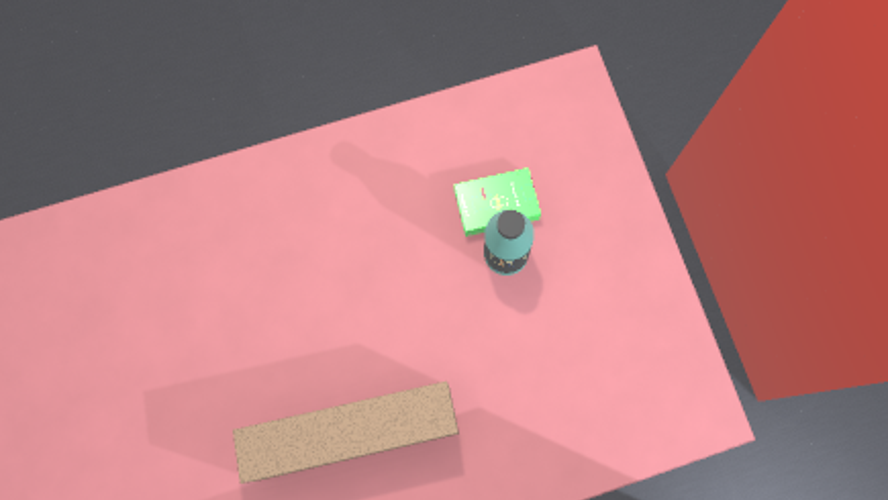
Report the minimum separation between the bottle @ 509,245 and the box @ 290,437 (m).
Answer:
roughly 0.15 m
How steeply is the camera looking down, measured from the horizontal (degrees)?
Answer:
roughly 76 deg
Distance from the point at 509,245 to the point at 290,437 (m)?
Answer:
roughly 0.31 m
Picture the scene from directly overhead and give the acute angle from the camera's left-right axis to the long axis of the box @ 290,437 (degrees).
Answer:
roughly 12 deg
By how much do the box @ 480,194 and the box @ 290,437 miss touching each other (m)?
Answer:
roughly 0.18 m
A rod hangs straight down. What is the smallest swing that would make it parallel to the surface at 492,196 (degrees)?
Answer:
roughly 90 deg
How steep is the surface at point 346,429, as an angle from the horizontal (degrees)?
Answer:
roughly 0 deg
